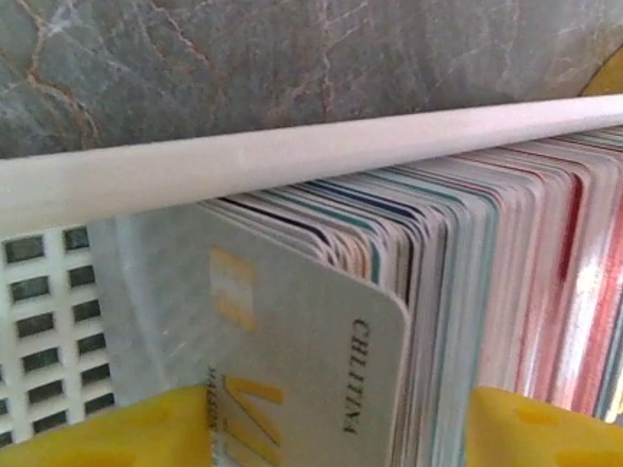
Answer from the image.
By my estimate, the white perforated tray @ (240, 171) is 7.3 cm from the camera.
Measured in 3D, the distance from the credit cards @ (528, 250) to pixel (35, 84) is 8.8 cm.
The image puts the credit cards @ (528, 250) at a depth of 9.7 cm.
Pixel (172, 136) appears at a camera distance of 11.1 cm.
